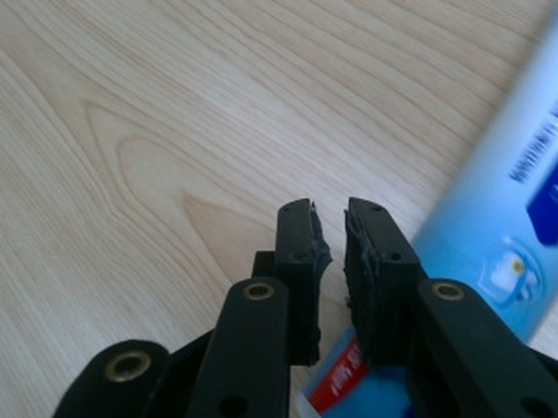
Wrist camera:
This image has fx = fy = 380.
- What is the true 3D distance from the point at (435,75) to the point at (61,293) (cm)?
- 16.6 cm.
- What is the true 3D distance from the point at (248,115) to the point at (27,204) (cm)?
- 10.0 cm.
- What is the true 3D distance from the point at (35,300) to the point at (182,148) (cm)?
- 8.0 cm.
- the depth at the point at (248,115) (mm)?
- 156 mm.
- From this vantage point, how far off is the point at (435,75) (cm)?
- 14.5 cm.
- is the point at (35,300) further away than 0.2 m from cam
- No.
